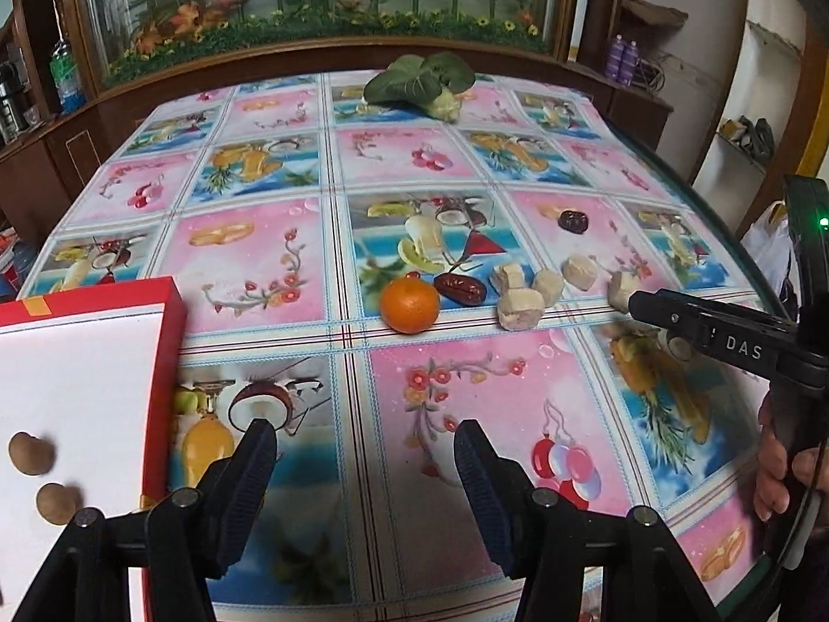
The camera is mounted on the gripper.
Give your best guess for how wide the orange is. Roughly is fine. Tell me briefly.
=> It measures about 0.03 m.
